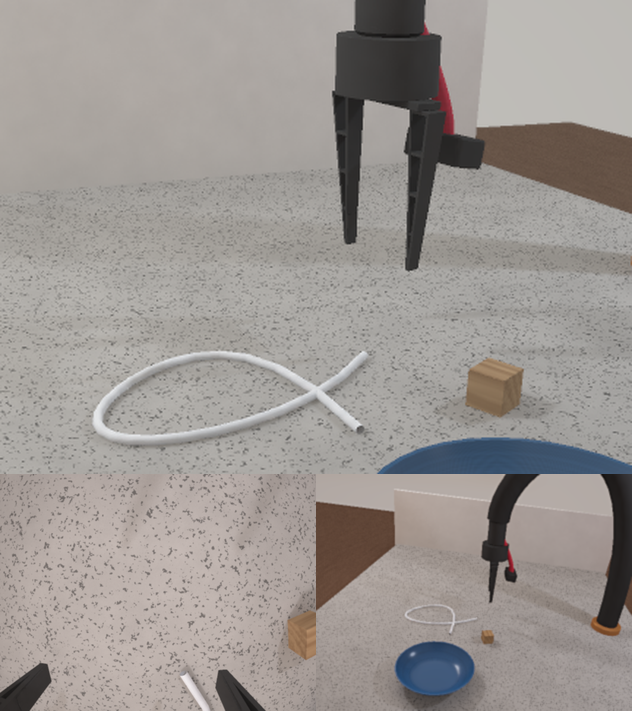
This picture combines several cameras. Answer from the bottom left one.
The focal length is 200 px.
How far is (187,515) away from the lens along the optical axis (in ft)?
0.439

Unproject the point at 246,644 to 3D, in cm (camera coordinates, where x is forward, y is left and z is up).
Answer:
(15.0, -7.2, -4.2)

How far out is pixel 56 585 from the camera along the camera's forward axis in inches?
5.49

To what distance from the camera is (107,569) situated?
139mm

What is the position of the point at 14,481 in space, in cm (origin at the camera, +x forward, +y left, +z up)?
(12.4, 12.2, 9.5)

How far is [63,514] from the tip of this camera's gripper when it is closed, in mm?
123

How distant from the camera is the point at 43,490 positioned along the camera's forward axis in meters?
0.127

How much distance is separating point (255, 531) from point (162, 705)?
16.3cm

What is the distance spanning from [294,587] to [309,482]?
10.0 cm

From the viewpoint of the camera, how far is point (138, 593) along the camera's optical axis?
142mm

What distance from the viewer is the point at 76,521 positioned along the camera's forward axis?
133mm

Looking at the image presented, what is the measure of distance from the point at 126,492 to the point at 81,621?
0.330 ft

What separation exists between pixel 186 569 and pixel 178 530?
0.028 m

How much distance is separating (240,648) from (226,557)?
0.243ft

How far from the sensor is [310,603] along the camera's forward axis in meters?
0.147

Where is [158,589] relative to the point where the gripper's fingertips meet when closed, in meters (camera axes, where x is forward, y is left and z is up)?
(0.064, -0.012, 0.039)

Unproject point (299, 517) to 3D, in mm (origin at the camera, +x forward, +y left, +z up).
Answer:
(135, -121, 64)

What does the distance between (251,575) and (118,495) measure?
0.374 ft

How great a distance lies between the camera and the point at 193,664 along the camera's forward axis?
15.2 cm

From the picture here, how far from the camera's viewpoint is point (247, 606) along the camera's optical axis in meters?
0.145
